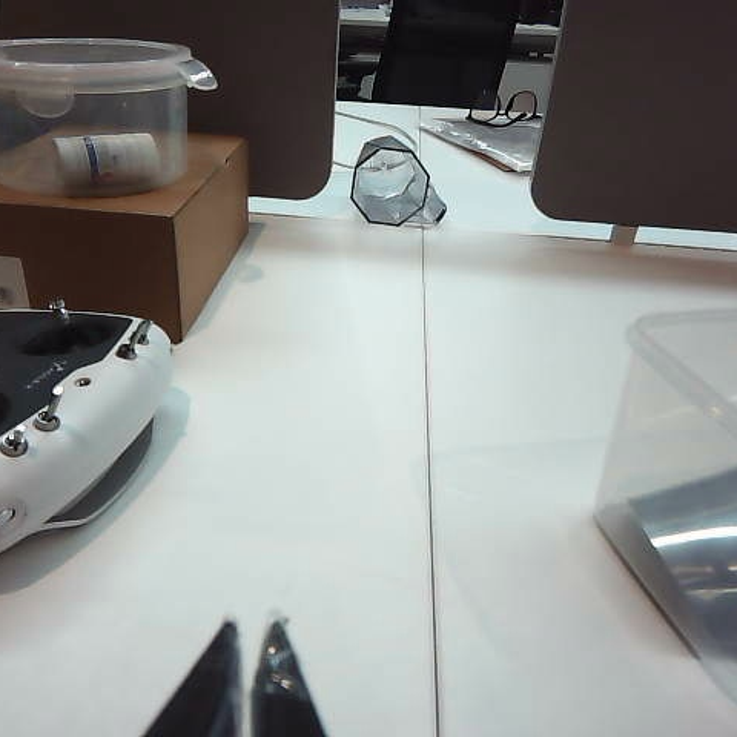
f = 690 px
L/R offset to the box located at (700, 487)	16.4 cm to the right
gripper advance to level with the box located at (700, 487)	16.7 cm
